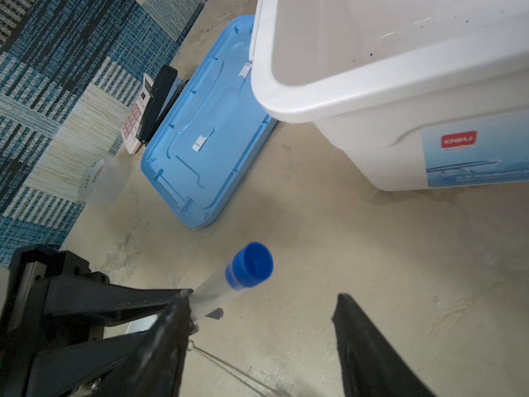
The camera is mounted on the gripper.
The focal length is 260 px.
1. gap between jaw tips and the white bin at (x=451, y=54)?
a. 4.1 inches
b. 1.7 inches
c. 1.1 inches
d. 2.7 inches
a
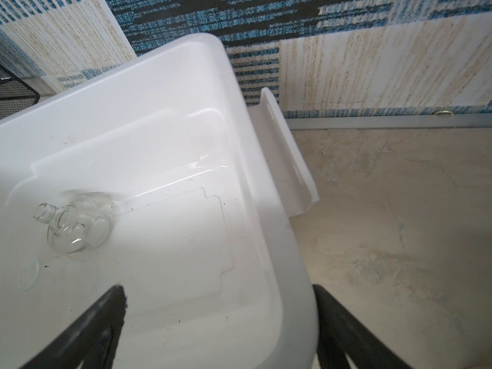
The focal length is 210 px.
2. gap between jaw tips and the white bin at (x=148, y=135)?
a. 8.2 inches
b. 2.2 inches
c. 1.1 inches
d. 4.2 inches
a
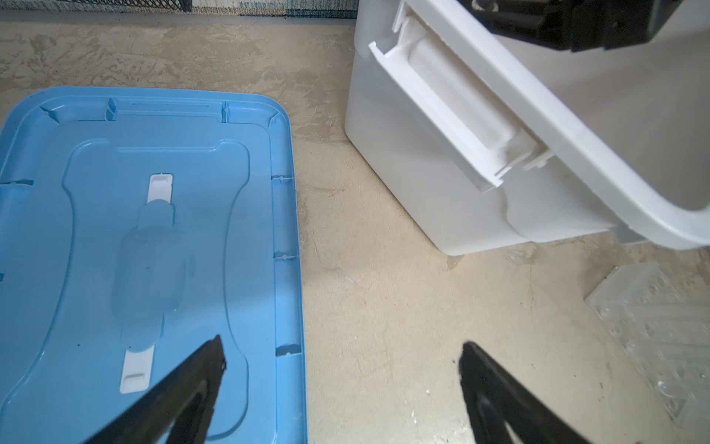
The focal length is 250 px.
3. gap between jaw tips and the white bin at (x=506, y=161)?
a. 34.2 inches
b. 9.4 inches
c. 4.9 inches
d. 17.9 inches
c
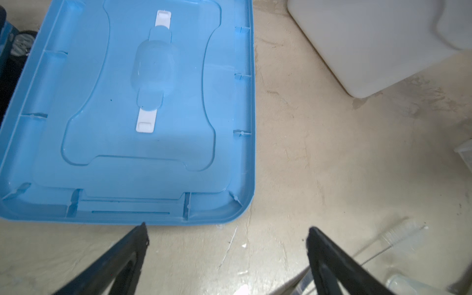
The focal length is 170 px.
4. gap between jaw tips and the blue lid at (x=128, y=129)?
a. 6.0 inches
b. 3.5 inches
a
